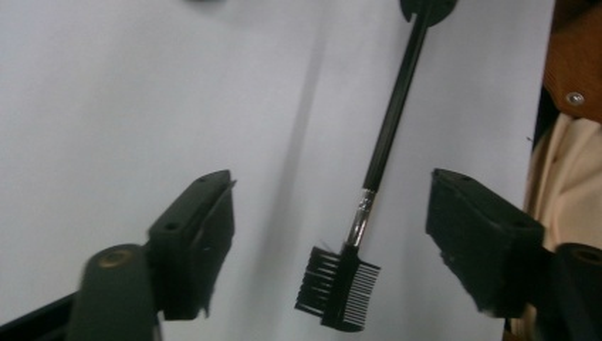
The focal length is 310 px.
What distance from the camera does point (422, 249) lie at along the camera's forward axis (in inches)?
6.14

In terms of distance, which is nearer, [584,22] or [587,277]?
[587,277]

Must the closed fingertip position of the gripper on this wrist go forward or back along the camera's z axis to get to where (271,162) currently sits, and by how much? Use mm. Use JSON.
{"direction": "forward", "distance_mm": 47}

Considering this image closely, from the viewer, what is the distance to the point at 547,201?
0.21 m

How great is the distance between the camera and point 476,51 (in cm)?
18.1

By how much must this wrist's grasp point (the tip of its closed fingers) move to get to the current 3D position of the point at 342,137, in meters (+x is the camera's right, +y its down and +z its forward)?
(0.013, -0.025, 0.052)

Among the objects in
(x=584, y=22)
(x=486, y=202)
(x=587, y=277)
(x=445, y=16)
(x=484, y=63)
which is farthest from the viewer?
(x=584, y=22)

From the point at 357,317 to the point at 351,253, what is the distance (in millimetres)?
22

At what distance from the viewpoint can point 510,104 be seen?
0.17 meters

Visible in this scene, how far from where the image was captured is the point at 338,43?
0.580ft

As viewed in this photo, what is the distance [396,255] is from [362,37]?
0.12 m

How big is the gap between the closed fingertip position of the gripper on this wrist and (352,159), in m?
0.05

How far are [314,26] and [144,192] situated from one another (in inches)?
5.13

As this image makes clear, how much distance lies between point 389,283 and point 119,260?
0.13 metres

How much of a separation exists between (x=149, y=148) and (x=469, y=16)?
200mm

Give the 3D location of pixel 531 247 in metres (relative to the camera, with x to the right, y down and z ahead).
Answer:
(0.049, 0.017, 0.065)

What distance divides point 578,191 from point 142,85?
28.0cm

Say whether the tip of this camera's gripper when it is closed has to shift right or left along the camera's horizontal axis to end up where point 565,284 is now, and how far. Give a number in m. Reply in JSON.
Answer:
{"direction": "right", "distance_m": 0.040}

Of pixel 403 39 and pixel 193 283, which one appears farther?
pixel 403 39

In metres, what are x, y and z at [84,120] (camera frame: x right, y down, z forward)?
(-0.113, -0.026, 0.159)

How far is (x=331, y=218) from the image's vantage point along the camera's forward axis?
0.514 ft

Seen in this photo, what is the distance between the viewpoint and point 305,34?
0.18 m

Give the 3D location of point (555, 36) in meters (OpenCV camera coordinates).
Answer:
(0.192, -0.101, 0.230)

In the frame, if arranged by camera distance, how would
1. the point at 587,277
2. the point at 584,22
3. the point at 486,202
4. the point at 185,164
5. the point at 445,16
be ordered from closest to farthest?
the point at 587,277 → the point at 486,202 → the point at 445,16 → the point at 185,164 → the point at 584,22

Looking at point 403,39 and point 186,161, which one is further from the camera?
point 403,39

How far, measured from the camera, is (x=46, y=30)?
0.549ft

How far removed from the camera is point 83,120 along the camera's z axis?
15.9 cm
